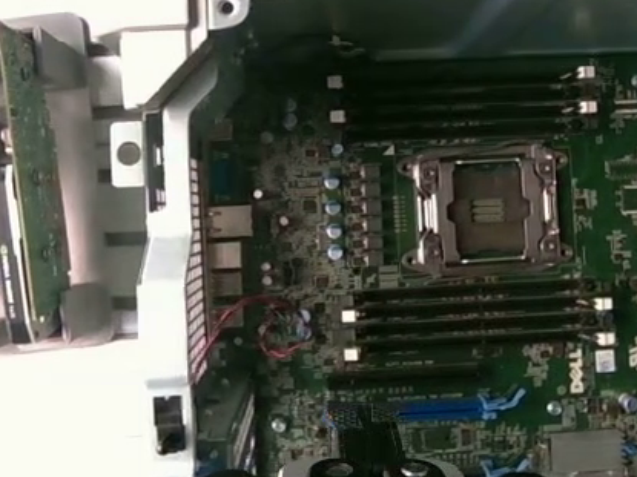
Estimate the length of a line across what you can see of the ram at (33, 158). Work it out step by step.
True size: about 16.3 cm
Opposite edges: (19, 32), (54, 334)
Size in the image = sqrt((54 - 19)^2 + (334 - 32)^2) = 304 px
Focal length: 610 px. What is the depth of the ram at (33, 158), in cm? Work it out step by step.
Depth = focal length * true size / size in the image = 610 * 16.3 / 304 = 32.7 cm
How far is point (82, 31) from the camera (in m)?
0.376
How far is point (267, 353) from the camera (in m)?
0.357
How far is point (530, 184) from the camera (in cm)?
36.0
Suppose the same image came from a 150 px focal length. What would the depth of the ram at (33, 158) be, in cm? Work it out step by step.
Depth = focal length * true size / size in the image = 150 * 16.3 / 304 = 8.0 cm
